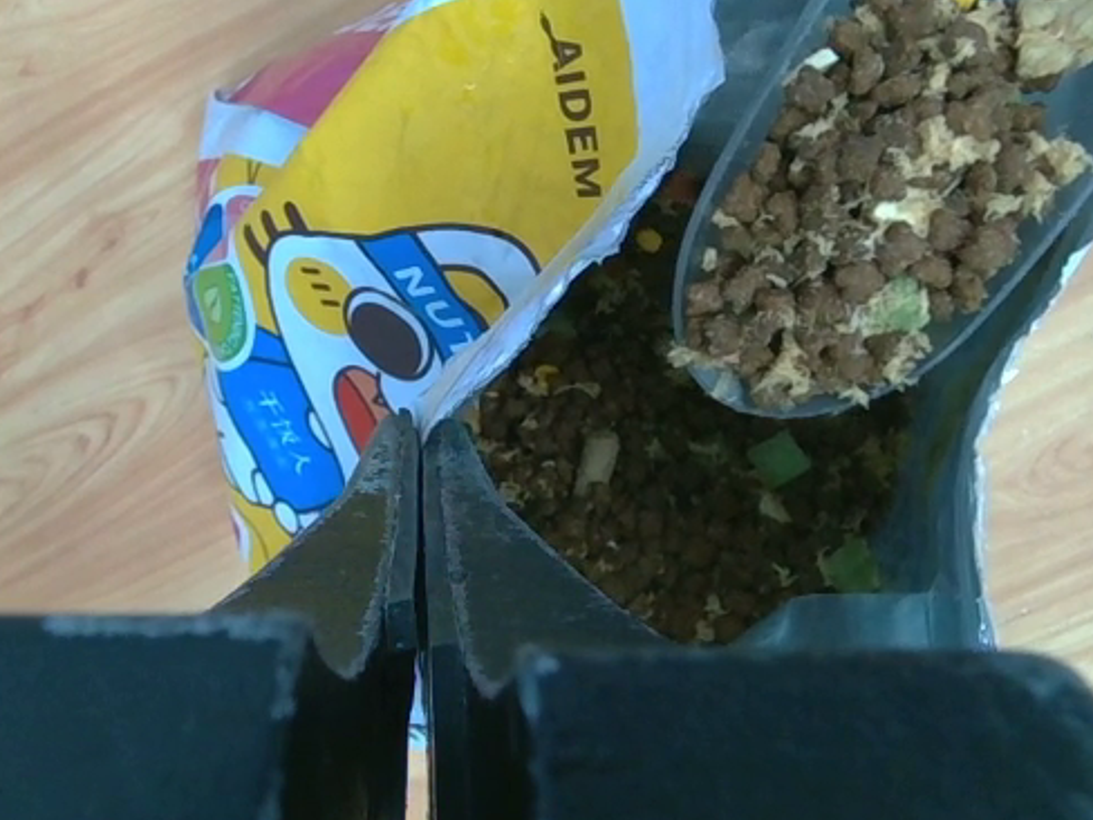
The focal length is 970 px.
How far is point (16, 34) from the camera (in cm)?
44.9
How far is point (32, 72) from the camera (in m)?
0.449
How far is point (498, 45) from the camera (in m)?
0.156
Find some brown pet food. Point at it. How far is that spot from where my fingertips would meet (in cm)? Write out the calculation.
Where the fingertips would meet: pixel (422, 435), depth ≈ 14.9 cm
Brown pet food: pixel (912, 160), depth ≈ 17.0 cm
Ahead = object depth - fingertip depth = 17.0 - 14.9 = 2.1 cm
Right of the fingertips ≈ 8.6 cm
Down from the fingertips ≈ -4.6 cm
Straight-line distance = √(ahead² + right² + down²) = √(2.1² + 8.6² + (-4.6)²) = 10.0 cm
